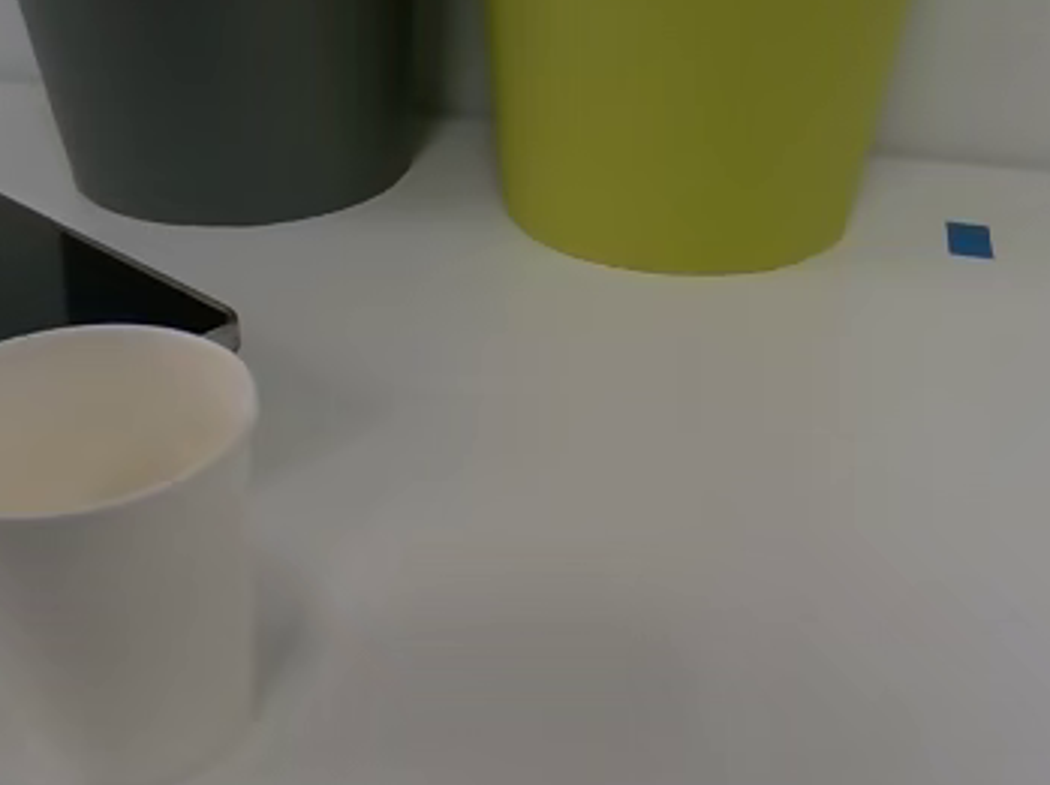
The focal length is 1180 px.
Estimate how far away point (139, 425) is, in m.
0.268
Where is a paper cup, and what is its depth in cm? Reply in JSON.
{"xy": [97, 524], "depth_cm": 20.7}
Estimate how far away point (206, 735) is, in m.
0.261
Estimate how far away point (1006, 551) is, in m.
0.339
